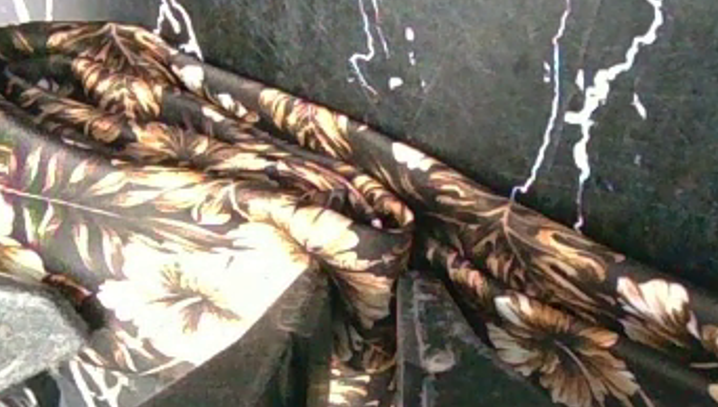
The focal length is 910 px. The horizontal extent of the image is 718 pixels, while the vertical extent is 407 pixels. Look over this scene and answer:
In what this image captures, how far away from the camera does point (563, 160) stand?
12.2cm

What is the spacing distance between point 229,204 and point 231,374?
47mm

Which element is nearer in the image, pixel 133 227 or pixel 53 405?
pixel 133 227

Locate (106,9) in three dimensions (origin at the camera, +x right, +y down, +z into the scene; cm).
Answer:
(-5.2, -4.0, 19.1)

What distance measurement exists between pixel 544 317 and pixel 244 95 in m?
0.068

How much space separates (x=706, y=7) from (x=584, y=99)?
21mm

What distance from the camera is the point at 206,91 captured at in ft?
0.549

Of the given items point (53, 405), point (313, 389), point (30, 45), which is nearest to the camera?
point (313, 389)

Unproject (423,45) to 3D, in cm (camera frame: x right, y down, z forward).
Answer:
(0.9, -2.3, 13.1)

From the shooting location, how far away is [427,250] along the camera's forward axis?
0.141 m

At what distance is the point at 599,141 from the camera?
0.116 meters

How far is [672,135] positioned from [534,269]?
0.091ft

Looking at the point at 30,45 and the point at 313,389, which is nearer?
the point at 313,389

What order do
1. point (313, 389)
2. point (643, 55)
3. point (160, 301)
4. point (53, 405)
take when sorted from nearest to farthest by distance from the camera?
point (643, 55)
point (313, 389)
point (160, 301)
point (53, 405)

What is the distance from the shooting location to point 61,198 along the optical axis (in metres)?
0.149

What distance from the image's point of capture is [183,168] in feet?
0.480

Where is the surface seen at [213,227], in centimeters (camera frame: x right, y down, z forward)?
(-2.2, 0.4, 14.2)

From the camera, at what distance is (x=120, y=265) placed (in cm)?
15.0

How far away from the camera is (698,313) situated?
0.110 meters

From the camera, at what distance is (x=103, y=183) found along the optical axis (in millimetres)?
147

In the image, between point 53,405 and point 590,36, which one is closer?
point 590,36

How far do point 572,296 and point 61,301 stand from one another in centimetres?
8.3
